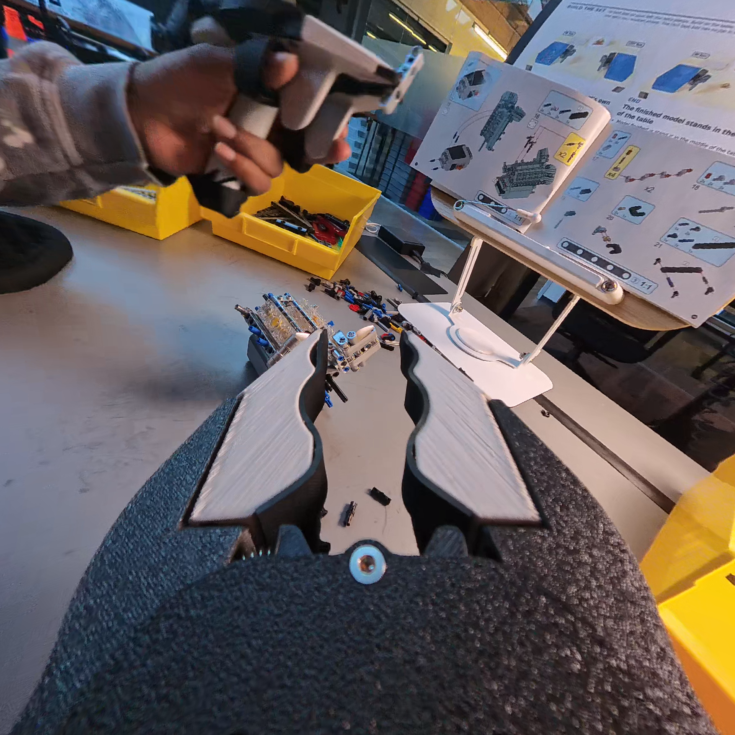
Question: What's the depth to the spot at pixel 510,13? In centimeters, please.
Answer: I'd say 386.6 cm.

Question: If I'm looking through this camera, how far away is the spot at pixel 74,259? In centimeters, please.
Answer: I'd estimate 31.8 cm.

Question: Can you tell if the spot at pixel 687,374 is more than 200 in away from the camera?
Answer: no

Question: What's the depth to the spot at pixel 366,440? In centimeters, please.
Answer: 26.7 cm.

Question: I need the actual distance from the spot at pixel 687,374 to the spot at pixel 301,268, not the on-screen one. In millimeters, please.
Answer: I'd say 4573 mm.

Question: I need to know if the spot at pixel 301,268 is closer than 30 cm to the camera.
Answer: no

